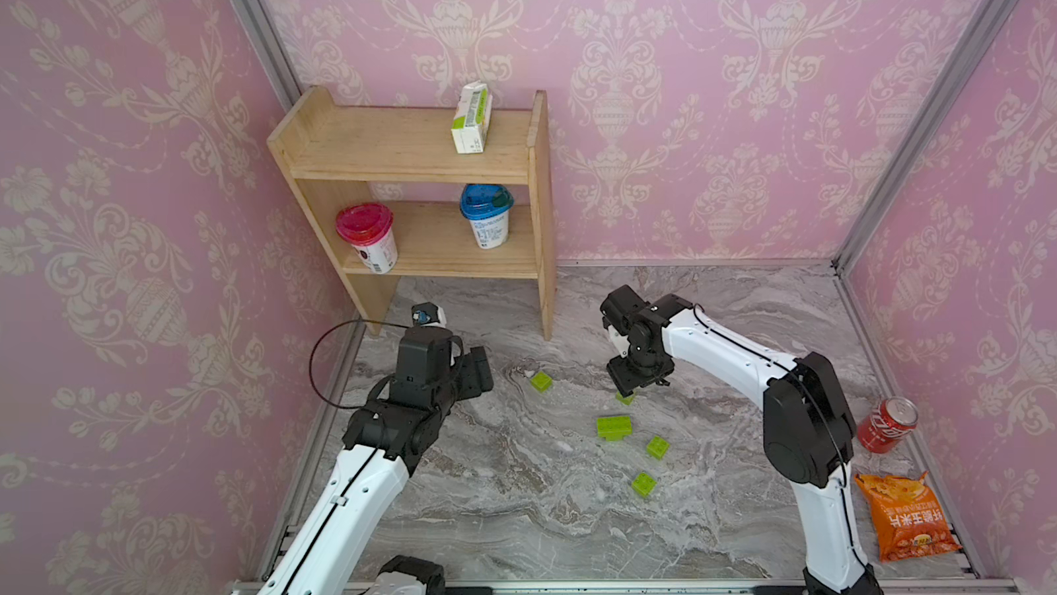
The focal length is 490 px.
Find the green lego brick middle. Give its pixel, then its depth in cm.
(658, 447), 90.5 cm
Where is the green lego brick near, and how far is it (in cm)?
(644, 484), 86.8 cm
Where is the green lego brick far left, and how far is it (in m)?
(542, 381), 0.998 m
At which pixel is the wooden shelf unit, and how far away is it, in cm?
(382, 211), 86.5 cm
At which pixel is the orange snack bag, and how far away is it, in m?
(911, 522), 0.791 m
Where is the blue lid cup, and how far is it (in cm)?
(487, 214), 88.1 cm
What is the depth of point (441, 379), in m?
0.601
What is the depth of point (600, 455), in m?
0.916
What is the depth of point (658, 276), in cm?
120.9
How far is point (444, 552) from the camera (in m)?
0.813
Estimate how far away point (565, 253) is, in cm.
124.4
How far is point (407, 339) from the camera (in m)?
0.570
